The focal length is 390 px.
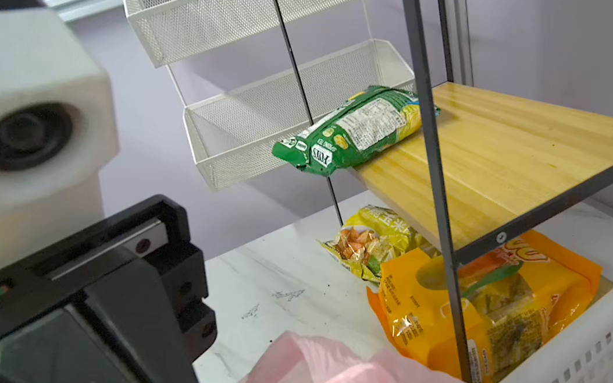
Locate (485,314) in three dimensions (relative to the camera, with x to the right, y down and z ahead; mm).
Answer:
(150, 96, 309)

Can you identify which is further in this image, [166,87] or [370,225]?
[166,87]

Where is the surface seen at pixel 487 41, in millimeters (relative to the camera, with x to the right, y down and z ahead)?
(300, -229, 623)

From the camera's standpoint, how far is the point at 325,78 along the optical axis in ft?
2.12

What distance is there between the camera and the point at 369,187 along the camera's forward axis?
0.36m

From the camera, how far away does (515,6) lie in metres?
0.55

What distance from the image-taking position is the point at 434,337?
1.031ft

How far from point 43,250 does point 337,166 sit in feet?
0.87

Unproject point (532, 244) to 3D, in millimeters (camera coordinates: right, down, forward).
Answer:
(225, 49, 367)

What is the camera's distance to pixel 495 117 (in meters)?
0.38

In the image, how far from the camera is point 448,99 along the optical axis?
464 millimetres

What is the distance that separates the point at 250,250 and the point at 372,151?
35.2 cm

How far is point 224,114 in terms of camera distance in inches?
24.90

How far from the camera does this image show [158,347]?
0.12 metres

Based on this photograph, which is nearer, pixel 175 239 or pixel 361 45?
pixel 175 239

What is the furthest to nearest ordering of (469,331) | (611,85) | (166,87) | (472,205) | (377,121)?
(166,87)
(611,85)
(377,121)
(469,331)
(472,205)

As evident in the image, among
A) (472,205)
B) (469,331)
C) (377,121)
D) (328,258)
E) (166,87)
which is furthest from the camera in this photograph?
(166,87)

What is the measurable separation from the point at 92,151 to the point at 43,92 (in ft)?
0.07

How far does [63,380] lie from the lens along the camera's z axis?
0.10m

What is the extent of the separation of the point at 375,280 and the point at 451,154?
0.576 feet

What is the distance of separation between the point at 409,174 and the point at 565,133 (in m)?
0.13

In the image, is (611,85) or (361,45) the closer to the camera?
(611,85)

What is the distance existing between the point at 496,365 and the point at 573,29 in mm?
405
